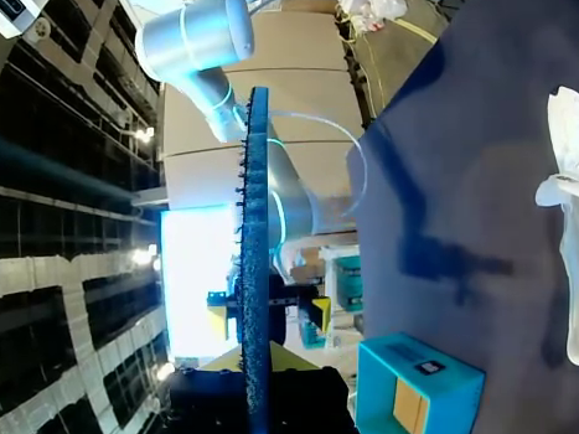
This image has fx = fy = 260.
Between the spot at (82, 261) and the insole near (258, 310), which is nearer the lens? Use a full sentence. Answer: Between the spot at (82, 261) and the insole near (258, 310), the nearer to the camera turns out to be the insole near (258, 310).
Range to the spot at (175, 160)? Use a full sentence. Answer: The camera depth at the spot at (175, 160) is 2.06 m.
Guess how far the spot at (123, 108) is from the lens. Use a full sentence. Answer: In this image, the depth of the spot at (123, 108) is roughly 5.29 m.
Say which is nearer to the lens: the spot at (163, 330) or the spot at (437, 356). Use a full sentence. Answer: Between the spot at (163, 330) and the spot at (437, 356), the lens is nearest to the spot at (437, 356).
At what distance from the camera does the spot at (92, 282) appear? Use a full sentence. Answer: The photo places the spot at (92, 282) at a depth of 4.07 m.
